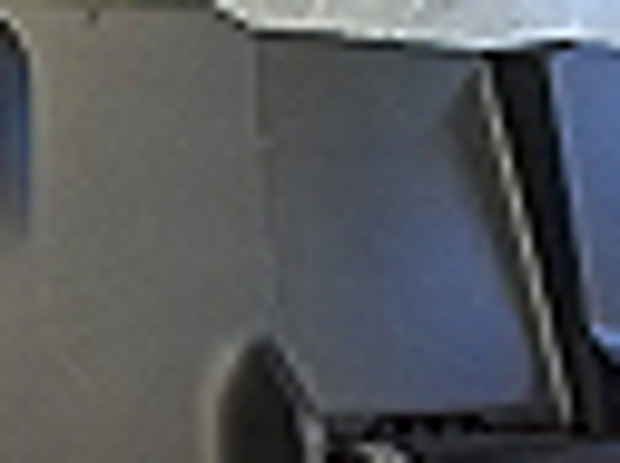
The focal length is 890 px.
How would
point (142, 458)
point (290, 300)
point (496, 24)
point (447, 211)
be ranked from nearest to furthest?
point (142, 458) → point (290, 300) → point (447, 211) → point (496, 24)

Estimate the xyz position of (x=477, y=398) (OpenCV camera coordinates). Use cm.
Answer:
(9.4, 9.7, 53.1)

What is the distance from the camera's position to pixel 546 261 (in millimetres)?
567

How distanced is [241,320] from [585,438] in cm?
17.5

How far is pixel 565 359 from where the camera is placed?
1.802 ft

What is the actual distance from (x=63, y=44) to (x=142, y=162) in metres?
0.07

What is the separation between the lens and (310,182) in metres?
0.54

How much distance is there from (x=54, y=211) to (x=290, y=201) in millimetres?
146

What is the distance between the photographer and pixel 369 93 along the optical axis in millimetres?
580

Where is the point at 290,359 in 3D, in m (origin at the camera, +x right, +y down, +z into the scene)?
(-0.012, 0.070, 0.488)

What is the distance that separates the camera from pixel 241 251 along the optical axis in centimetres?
46.4

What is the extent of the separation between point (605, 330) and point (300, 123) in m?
0.21

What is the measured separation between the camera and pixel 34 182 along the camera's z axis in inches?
17.06

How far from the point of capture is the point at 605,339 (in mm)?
545

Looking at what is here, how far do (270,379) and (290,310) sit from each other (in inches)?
2.88

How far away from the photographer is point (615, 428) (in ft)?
1.74

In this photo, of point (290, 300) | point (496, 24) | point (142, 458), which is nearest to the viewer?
point (142, 458)

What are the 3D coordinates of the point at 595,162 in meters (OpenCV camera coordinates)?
(0.169, -0.041, 0.576)

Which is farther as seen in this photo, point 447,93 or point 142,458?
point 447,93

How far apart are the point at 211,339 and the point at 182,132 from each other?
112 mm

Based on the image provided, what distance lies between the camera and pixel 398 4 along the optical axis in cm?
92.6

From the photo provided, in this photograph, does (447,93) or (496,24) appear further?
(496,24)
